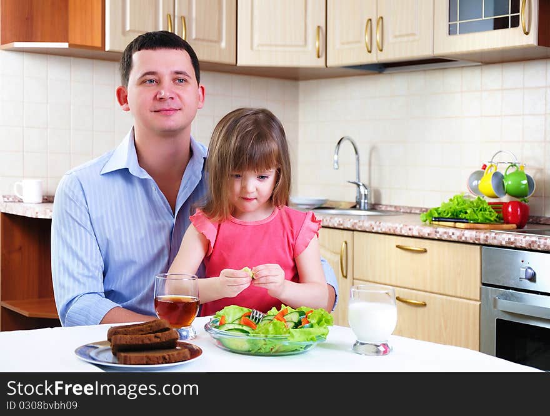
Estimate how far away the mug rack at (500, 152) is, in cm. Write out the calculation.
Edge pixels: (486, 161), (521, 162)
True span ≈ 15.5 cm
Span in the image = √((521 − 486)² + (162 − 161)²) = 35 px
Focal length ≈ 730 px
Depth = focal length × true span / span in the image = 730 × 15.5 / 35 = 323.3 cm
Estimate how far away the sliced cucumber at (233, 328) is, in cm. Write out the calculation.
Edge pixels: (218, 326), (252, 330)
True span ≈ 5.7 cm
Span in the image = √((252 − 218)² + (330 − 326)²) = 34 px
Depth = focal length × true span / span in the image = 730 × 5.7 / 34 = 122.4 cm
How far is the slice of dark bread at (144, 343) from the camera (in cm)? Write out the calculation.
Edge pixels: (110, 346), (178, 337)
True span ≈ 10.2 cm
Span in the image = √((178 − 110)² + (346 − 337)²) = 69 px
Depth = focal length × true span / span in the image = 730 × 10.2 / 69 = 107.9 cm
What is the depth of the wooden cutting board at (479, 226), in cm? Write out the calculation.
Edge pixels: (432, 224), (516, 227)
True span ≈ 32.5 cm
Span in the image = √((516 − 432)² + (227 − 224)²) = 84 px
Depth = focal length × true span / span in the image = 730 × 32.5 / 84 = 282.4 cm
